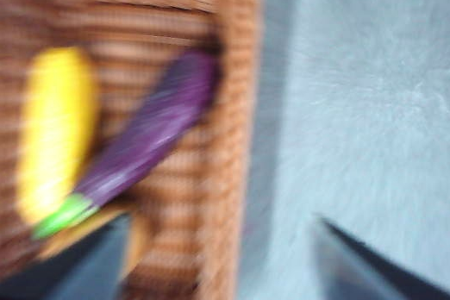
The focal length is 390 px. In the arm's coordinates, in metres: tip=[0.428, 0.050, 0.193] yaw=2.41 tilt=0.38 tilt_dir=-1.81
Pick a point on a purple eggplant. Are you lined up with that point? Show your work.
Purple eggplant: pixel (183, 94)
Going straight down, the gripper lands at: (265, 172)
Gap right in the image ≈ -0.050 m
Gap up in the image ≈ 0.056 m
Image right, in the arm's axes = (cos(yaw), sin(yaw)) = (cos(2.41), sin(2.41)) = (-0.744, 0.668)
Image up, in the arm's axes = (-sin(yaw), cos(yaw)) = (-0.668, -0.744)
Move = gap right × image right + gap up × image up = -0.050 × (-0.744, 0.668) + 0.056 × (-0.668, -0.744) = (0.000, -0.075) m
Target = tip + move = (0.428, 0.050) + (0.000, -0.075) = (0.428, -0.025) m
Distance to move = √(0.000² + (-0.075)²) = 0.075 m
Lined up (within 0.02 m)? 0.075 ≥ 0.02, so no
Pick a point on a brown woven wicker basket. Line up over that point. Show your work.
Brown woven wicker basket: pixel (134, 2)
Going straight down, the gripper lands at: (265, 172)
Gap right in the image ≈ -0.098 m
Gap up in the image ≈ 0.127 m
Image right, in the arm's axes = (cos(yaw), sin(yaw)) = (cos(2.41), sin(2.41)) = (-0.744, 0.668)
Image up, in the arm's axes = (-sin(yaw), cos(yaw)) = (-0.668, -0.744)
Move = gap right × image right + gap up × image up = -0.098 × (-0.744, 0.668) + 0.127 × (-0.668, -0.744) = (-0.012, -0.160) m
Target = tip + move = (0.428, 0.050) + (-0.012, -0.160) = (0.416, -0.110) m
Distance to move = √((-0.012)² + (-0.160)²) = 0.160 m
Already lined up (within 0.02 m)? 0.160 ≥ 0.02, so no
